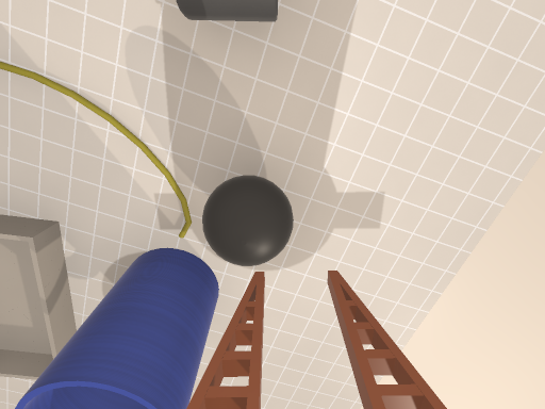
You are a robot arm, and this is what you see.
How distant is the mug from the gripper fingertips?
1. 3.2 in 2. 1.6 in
1
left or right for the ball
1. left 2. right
1
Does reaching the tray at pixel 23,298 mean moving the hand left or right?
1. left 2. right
1
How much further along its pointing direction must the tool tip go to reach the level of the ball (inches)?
0.9 in.
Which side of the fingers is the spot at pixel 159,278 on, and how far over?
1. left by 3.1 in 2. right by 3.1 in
1
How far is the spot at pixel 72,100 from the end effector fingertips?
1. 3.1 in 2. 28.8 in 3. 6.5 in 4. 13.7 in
3
